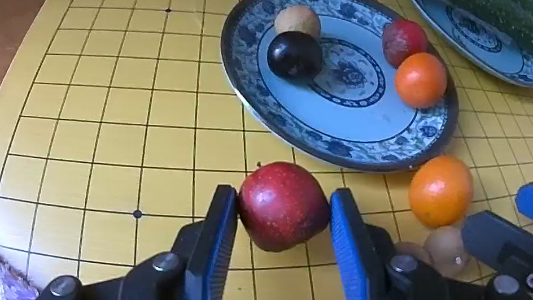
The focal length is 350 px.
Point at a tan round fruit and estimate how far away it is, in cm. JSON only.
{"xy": [299, 18], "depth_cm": 19.0}
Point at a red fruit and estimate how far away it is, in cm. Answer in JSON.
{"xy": [283, 207], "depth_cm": 10.8}
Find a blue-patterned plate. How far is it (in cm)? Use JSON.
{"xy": [349, 117], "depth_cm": 18.3}
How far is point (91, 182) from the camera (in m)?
0.132
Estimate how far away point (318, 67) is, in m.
0.179
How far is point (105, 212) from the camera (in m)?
0.126
